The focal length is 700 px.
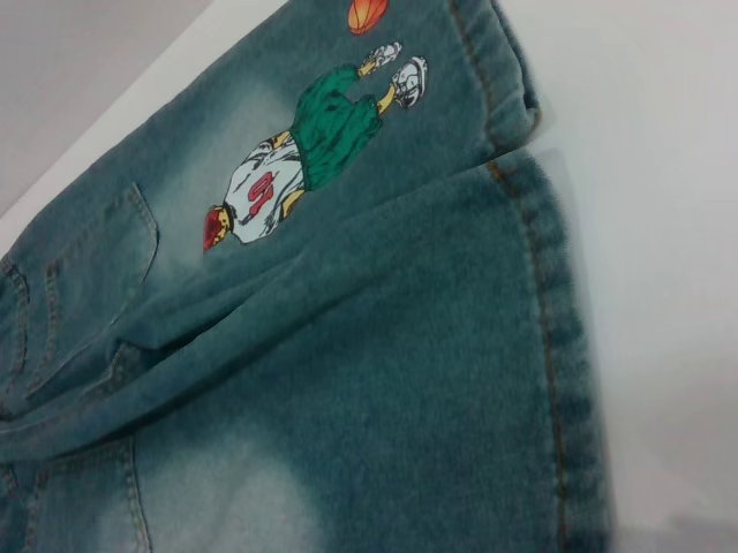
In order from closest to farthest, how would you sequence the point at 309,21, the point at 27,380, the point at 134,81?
1. the point at 309,21
2. the point at 27,380
3. the point at 134,81

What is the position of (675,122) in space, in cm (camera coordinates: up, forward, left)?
(5.0, 22.7, -9.5)

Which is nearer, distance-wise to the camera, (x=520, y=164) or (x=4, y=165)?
(x=520, y=164)

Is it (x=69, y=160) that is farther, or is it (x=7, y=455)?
(x=69, y=160)

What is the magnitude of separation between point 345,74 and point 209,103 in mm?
121

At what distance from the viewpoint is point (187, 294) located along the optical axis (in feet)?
1.220

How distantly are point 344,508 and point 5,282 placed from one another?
406 millimetres

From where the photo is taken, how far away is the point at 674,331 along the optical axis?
0.207 meters

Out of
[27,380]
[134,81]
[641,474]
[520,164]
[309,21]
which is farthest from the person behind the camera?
[134,81]

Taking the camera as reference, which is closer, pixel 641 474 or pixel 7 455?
pixel 641 474

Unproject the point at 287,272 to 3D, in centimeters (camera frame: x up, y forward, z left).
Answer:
(0.3, 29.9, 3.9)

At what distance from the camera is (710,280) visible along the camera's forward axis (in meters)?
0.205

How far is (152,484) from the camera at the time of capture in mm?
357

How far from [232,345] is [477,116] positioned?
151mm

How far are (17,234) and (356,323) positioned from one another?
462 millimetres

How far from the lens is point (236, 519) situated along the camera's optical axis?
0.308m

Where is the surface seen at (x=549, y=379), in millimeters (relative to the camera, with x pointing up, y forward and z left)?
(-33, 228, -56)

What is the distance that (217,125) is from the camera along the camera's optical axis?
42.2 cm

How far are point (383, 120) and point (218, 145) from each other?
0.136 meters

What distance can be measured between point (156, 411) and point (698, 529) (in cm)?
26.8

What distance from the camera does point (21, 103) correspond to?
0.551 m

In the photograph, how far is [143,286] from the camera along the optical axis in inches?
16.63

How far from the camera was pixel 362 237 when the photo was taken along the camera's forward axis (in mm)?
282
